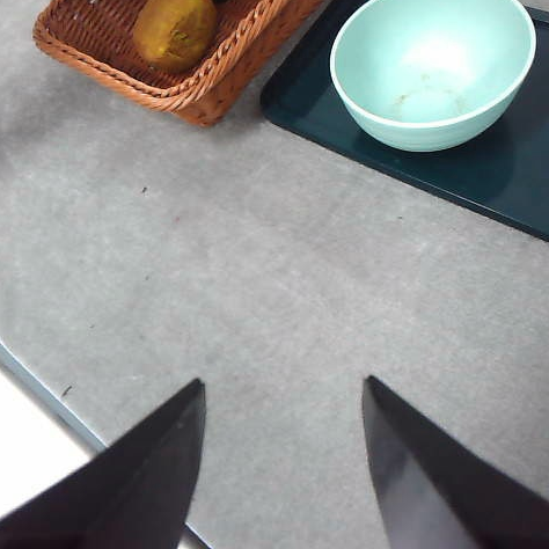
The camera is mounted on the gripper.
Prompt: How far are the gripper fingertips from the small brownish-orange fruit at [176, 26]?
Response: 14.4 inches.

